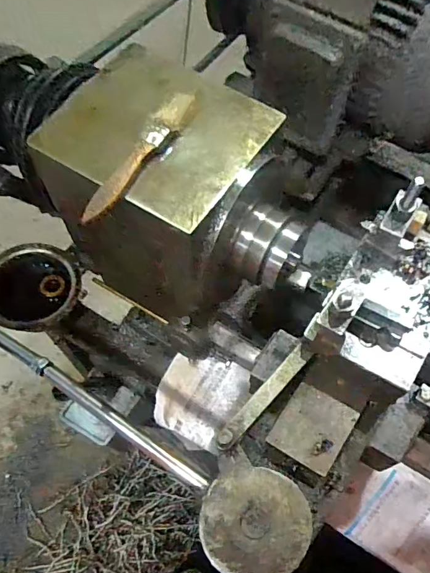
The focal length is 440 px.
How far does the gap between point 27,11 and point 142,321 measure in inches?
70.31

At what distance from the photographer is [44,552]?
108.0 cm

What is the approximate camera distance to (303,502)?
363 mm

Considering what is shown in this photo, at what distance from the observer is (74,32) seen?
212.6 cm

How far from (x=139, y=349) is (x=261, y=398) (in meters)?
0.282

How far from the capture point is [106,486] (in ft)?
3.865

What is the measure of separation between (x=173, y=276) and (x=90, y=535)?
3.276 feet

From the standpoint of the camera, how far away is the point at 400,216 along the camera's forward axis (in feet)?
1.462

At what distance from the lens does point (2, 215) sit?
4.024 feet

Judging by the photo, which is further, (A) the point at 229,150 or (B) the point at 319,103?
(B) the point at 319,103

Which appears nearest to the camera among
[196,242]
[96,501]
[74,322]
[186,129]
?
[196,242]

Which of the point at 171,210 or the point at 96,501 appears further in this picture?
the point at 96,501

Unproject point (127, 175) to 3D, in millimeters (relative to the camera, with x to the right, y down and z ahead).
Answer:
(-70, -83, 393)

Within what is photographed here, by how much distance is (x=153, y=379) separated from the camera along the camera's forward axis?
63.6 cm

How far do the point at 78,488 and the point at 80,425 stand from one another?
68.8 cm

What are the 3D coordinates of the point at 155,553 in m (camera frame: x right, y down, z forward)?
(-0.156, 0.694, 1.026)

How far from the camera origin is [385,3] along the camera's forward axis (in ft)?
1.871

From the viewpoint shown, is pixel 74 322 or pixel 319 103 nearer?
pixel 319 103

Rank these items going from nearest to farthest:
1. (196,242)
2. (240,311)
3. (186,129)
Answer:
1. (196,242)
2. (186,129)
3. (240,311)

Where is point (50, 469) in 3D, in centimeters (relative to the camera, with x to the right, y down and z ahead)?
(-47.7, 53.9, 121.3)

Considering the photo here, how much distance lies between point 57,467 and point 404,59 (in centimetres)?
121.9

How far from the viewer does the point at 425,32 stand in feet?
1.839

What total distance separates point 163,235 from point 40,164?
0.137 meters
